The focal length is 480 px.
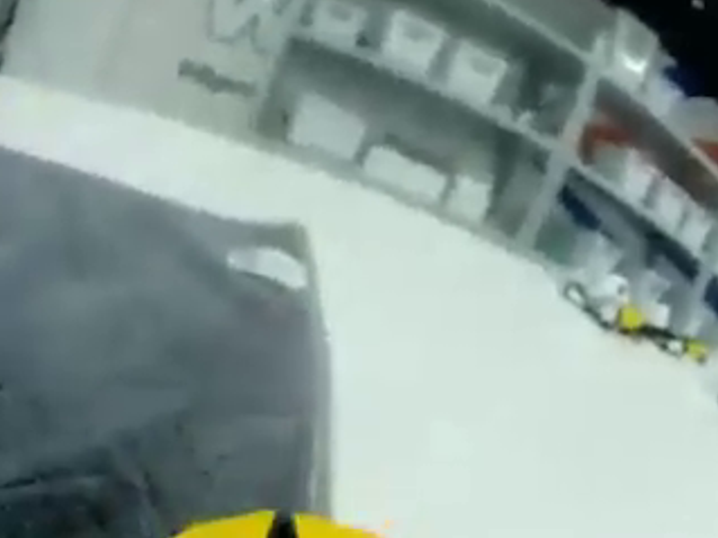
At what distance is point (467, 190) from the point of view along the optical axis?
2.59 meters

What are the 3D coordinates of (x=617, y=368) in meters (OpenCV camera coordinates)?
(0.322, 0.113, 0.516)

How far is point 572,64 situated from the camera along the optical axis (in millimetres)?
2301

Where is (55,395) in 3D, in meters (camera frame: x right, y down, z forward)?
(-0.098, 0.041, 0.129)

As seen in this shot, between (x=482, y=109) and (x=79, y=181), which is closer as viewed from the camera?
(x=79, y=181)

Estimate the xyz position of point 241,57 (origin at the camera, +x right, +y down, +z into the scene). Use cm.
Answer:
(-63.5, -125.1, 254.3)

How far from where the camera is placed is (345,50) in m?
2.03

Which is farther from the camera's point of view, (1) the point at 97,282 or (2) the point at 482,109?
(2) the point at 482,109

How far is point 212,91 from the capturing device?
2577 mm

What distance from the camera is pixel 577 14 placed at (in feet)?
8.89

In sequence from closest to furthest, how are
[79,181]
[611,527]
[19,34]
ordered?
[611,527]
[79,181]
[19,34]

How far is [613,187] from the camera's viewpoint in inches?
95.25

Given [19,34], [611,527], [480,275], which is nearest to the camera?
[611,527]

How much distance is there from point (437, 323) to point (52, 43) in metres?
2.88

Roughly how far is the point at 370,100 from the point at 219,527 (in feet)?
9.24

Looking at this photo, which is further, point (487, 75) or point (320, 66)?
point (320, 66)

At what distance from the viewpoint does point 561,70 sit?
8.267ft

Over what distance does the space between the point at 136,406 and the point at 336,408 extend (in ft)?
0.26

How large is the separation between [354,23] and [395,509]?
238.1 centimetres

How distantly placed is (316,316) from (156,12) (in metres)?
2.81

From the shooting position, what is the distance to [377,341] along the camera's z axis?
27.0 centimetres

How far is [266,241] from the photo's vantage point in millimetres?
336

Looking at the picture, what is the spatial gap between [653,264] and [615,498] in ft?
12.23
